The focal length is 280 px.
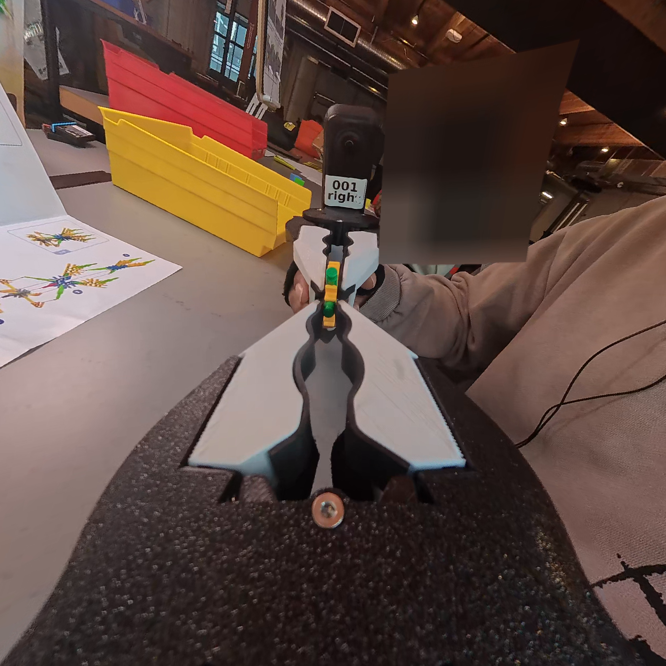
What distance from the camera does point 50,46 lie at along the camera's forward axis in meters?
1.475

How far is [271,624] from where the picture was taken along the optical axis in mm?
39

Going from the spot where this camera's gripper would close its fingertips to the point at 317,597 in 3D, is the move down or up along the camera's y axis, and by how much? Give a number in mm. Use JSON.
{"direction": "down", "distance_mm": 54}

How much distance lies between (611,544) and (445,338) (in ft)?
0.886

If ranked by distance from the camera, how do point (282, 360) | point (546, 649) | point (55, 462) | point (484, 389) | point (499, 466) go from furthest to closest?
point (484, 389)
point (55, 462)
point (282, 360)
point (499, 466)
point (546, 649)

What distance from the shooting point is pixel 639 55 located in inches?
110.21

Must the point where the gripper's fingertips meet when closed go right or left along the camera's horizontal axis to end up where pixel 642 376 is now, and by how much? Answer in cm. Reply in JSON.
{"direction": "right", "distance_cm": 23.0}

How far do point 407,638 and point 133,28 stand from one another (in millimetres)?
3515

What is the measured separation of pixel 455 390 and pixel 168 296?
318 mm

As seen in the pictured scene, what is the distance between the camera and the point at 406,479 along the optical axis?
6.1cm

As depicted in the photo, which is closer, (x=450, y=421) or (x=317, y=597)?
(x=317, y=597)

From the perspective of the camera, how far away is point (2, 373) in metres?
0.182

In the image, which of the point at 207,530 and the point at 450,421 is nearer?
the point at 207,530

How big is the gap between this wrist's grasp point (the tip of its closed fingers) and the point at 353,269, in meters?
0.038

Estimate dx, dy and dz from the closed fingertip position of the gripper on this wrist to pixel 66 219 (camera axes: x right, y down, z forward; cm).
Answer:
(-31.9, -12.2, 18.2)

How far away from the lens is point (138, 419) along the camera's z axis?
7.69 inches

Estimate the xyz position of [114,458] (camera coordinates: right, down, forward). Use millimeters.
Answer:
(-134, 77, 172)

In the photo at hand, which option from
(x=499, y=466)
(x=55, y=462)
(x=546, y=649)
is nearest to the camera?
(x=546, y=649)

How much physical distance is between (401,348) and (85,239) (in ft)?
1.301

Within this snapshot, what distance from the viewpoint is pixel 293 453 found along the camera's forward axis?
69 mm

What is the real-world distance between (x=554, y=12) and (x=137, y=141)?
4.446m

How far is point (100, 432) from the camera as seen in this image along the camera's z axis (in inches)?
7.07

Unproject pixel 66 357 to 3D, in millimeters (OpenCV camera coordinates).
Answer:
(-198, 18, 207)

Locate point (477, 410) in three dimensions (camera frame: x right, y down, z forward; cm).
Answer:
(4.0, 2.1, 7.7)

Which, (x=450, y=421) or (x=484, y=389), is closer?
(x=450, y=421)

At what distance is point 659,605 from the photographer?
0.152 m

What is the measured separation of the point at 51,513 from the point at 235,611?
17.2cm
